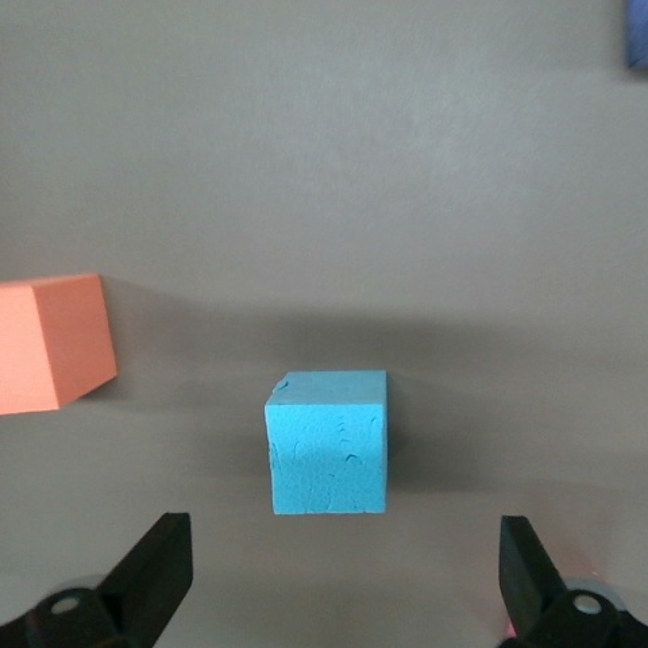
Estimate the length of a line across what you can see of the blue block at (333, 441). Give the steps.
Real size: about 5.8 cm
Opposite edges: (269, 443), (387, 441)
Apparent size = sqrt((387 - 269)^2 + (443 - 441)^2) = 118 px
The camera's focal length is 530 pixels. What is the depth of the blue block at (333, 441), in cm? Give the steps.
Depth = focal length * real size / apparent size = 530 * 5.8 / 118 = 26.1 cm
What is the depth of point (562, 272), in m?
0.30
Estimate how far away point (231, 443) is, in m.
0.32
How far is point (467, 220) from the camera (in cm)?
29.5
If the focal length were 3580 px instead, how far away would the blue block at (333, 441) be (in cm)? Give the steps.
Depth = focal length * real size / apparent size = 3580 * 5.8 / 118 = 176.0 cm
